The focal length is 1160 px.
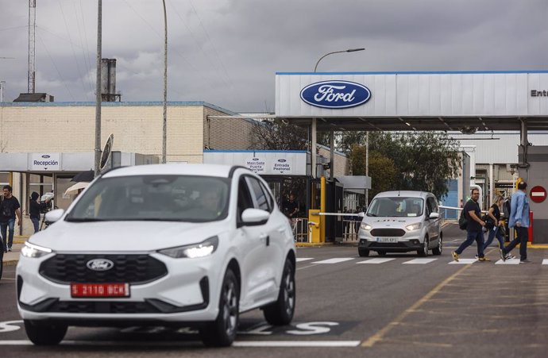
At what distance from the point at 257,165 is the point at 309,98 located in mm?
7412

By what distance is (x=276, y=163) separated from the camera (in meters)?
50.8

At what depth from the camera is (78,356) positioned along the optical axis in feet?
32.6

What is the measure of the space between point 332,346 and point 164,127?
30.6 m

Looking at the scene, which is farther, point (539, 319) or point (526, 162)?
point (526, 162)

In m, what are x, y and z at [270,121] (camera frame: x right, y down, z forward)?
(-0.21, -3.39, 68.00)

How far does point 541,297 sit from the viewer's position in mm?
16438

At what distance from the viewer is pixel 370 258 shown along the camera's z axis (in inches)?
1197

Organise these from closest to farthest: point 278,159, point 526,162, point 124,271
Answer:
point 124,271, point 526,162, point 278,159

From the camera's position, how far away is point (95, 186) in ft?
38.1

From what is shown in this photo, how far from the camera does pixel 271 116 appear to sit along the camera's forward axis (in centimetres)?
4578

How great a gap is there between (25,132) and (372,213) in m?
28.6

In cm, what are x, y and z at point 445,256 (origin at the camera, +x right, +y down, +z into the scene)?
(466, 211, 3153)

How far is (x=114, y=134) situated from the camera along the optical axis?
55.4 m

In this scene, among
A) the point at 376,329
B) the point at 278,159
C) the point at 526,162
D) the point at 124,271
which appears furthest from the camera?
the point at 278,159

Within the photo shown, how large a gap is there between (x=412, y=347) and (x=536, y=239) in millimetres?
32168

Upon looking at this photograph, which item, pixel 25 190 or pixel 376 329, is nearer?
pixel 376 329

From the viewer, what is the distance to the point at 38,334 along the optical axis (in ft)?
34.9

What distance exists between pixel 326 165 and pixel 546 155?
10089mm

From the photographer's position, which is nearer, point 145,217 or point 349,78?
point 145,217

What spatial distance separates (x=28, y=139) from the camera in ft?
183

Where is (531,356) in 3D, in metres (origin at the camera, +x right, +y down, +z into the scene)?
(2.16, 1.48, 9.74)

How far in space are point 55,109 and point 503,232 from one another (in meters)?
28.9
